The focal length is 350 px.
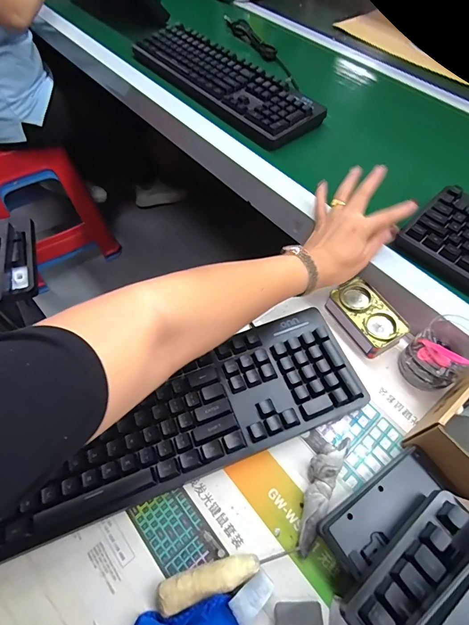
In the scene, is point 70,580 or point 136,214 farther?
point 136,214

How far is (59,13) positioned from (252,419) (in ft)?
4.058

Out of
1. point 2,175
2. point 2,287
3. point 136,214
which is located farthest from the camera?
point 136,214

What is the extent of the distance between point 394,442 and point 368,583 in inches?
6.22

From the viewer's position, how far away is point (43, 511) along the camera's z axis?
329mm

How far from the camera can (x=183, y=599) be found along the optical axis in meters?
0.302

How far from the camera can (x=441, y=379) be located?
0.404 m

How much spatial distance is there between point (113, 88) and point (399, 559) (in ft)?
4.092

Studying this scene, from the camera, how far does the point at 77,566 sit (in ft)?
1.087

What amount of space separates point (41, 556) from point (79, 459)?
91mm

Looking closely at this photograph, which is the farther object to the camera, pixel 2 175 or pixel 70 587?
pixel 2 175

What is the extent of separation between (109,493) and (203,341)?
0.175 metres

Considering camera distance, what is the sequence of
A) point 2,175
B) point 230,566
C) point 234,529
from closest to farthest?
point 230,566
point 234,529
point 2,175

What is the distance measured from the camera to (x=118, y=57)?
3.537 ft

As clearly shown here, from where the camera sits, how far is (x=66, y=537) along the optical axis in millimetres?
341

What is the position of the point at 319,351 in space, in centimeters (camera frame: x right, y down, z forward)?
(10.2, 4.7, 42.0)

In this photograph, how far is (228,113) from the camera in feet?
2.092

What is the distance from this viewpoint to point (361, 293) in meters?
0.473

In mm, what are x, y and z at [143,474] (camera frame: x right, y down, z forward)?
(-91, 161, 350)

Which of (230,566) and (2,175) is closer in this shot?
(230,566)

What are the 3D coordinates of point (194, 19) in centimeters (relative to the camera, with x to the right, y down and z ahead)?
(-12.1, -88.2, 105.9)

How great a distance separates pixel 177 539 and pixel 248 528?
71mm

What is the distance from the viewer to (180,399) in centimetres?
38.6
